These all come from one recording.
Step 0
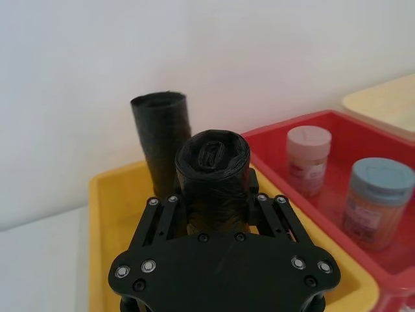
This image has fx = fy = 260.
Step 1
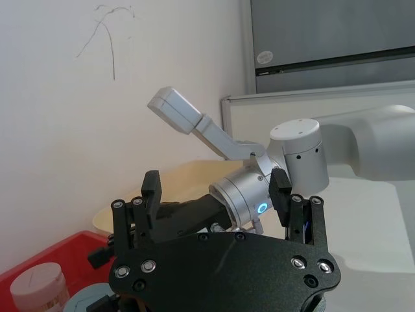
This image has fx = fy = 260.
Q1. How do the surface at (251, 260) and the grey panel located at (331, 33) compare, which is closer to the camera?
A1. surface at (251, 260)

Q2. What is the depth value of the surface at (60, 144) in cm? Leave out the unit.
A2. 41.1

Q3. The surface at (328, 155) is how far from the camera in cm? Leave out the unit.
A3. 31.6

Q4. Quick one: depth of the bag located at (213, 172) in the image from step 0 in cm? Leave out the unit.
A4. 14.6

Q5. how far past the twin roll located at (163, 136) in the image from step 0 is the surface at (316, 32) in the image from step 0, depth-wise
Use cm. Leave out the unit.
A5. 16.3

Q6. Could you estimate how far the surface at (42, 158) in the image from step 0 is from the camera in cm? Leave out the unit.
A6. 30.0

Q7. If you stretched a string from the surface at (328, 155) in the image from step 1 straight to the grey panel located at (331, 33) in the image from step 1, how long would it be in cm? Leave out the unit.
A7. 72.6

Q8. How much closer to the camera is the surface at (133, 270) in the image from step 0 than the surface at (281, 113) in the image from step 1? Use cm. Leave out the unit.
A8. 69.2

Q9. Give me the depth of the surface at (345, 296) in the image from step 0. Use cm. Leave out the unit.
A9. 15.8

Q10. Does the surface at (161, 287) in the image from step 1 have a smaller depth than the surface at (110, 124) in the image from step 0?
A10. yes

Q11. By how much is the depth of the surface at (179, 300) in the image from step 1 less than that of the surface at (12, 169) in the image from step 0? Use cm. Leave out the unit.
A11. 19.6

